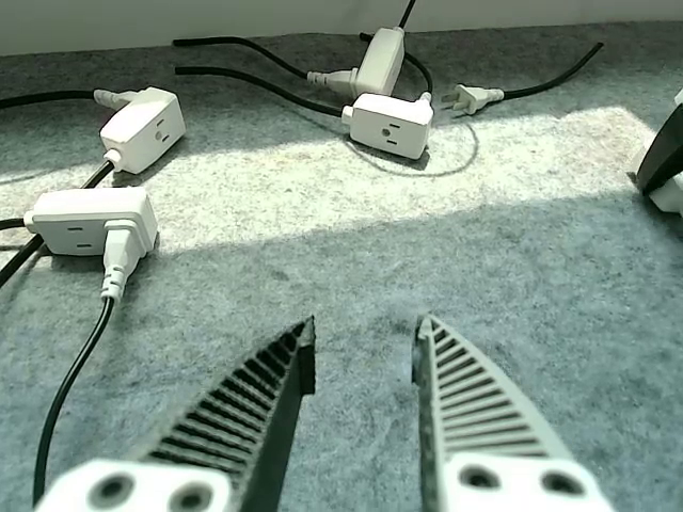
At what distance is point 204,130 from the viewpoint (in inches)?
12.44

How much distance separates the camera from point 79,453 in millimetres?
180

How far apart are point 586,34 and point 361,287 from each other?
0.402 metres

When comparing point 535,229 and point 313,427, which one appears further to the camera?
point 535,229

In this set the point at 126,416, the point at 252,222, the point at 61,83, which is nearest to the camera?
the point at 126,416

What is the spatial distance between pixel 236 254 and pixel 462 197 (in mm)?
142

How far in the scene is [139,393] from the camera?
19.8cm

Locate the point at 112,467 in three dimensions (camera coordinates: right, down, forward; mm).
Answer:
(-35, 33, 75)

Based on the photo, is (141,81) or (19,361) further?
(141,81)

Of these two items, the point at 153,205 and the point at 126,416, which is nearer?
the point at 126,416

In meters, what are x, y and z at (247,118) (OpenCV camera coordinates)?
(-0.064, -0.094, 0.329)

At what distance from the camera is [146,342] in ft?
0.697

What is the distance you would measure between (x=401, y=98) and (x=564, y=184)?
13.3 cm

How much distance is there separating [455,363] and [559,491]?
3.8 cm

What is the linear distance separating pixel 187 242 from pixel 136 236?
0.030 m

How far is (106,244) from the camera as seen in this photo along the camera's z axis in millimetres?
217

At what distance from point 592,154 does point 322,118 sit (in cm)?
19.2

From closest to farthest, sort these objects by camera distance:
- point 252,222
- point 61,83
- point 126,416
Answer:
point 126,416
point 252,222
point 61,83

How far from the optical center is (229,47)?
1.279ft

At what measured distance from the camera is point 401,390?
0.210 meters

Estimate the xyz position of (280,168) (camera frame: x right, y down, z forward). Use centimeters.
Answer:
(-3.8, -5.5, 29.9)

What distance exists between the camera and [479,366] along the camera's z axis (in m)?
0.107

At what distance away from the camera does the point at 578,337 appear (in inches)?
9.34
